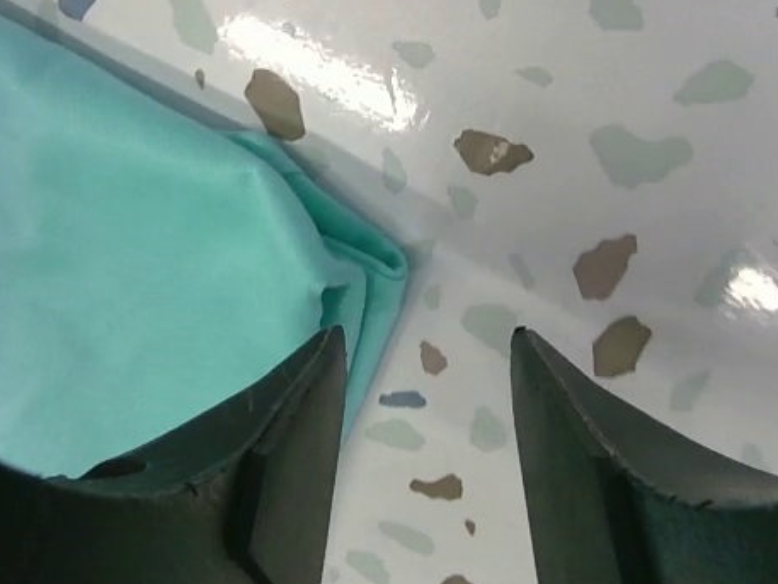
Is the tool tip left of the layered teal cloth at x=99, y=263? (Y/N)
N

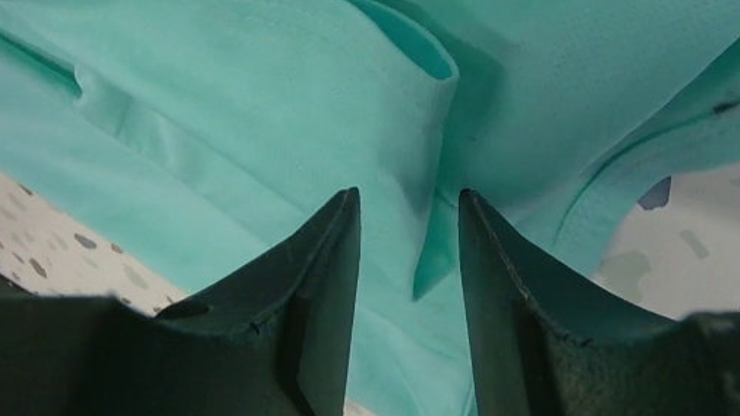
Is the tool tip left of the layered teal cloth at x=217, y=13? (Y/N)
N

